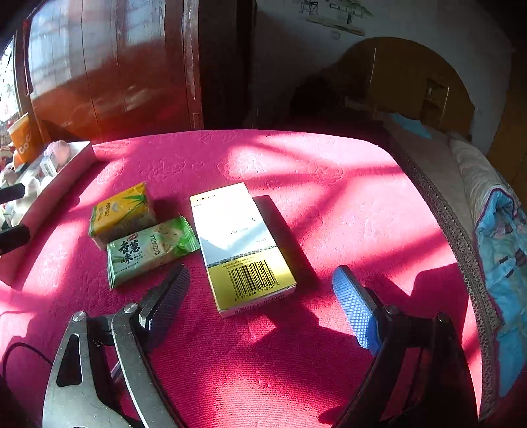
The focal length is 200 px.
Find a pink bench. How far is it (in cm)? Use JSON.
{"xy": [329, 184], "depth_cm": 23.5}
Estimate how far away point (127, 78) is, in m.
0.25
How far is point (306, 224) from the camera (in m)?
0.19
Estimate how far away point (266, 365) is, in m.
0.11
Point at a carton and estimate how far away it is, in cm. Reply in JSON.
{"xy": [240, 243], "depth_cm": 15.1}
